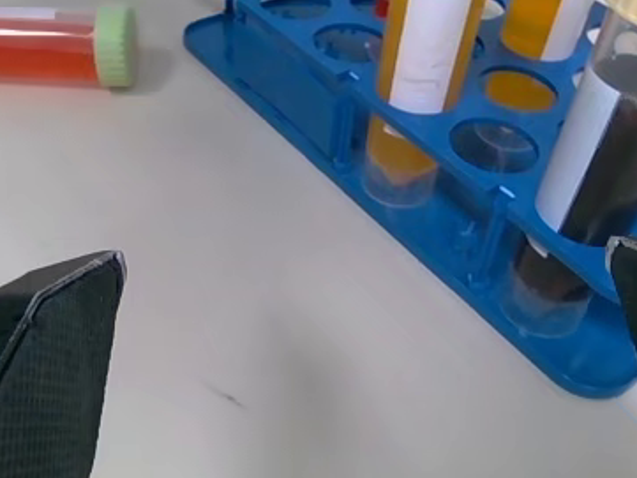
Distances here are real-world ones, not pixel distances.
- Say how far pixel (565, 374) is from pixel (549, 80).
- ~11.5 cm
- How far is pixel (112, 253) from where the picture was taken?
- ~9.8 cm
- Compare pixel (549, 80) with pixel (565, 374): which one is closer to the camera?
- pixel (565, 374)
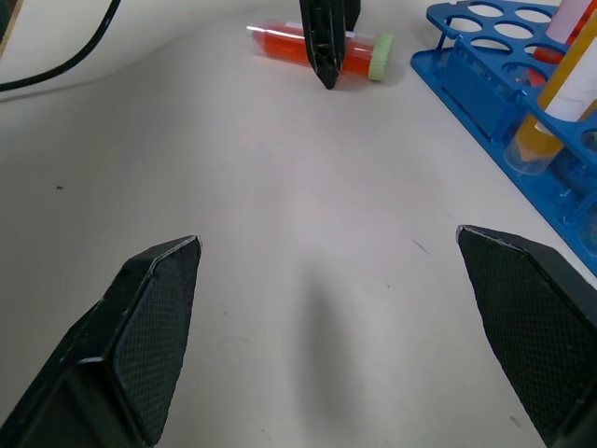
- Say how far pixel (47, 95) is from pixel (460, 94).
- ~30.2 cm
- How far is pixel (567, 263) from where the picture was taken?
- ~7.0 cm
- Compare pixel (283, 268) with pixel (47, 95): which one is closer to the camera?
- pixel (283, 268)
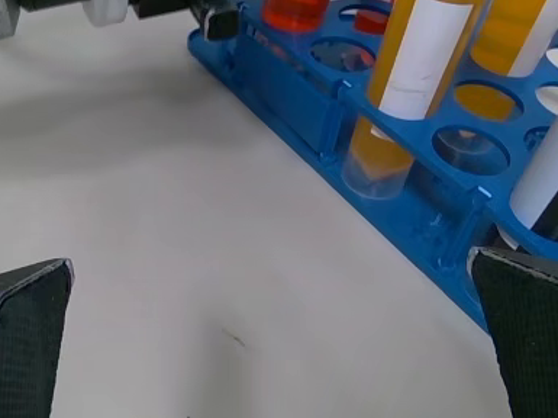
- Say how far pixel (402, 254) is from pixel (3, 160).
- ~17.4 cm
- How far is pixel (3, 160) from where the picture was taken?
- ~23.6 cm
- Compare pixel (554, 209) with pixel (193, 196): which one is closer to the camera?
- pixel (554, 209)
